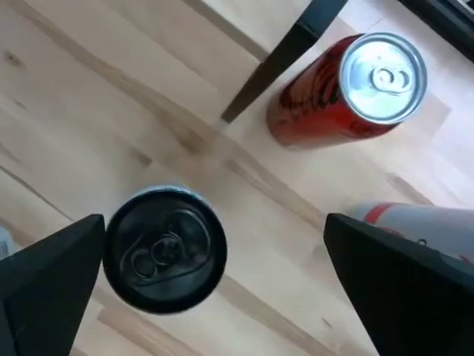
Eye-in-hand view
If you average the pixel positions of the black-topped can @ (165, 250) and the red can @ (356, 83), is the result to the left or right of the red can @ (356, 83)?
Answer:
Left.
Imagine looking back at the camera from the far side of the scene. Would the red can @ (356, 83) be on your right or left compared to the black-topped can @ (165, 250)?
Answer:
Left.
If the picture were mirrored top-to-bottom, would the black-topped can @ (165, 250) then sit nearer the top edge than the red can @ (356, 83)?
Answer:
Yes.
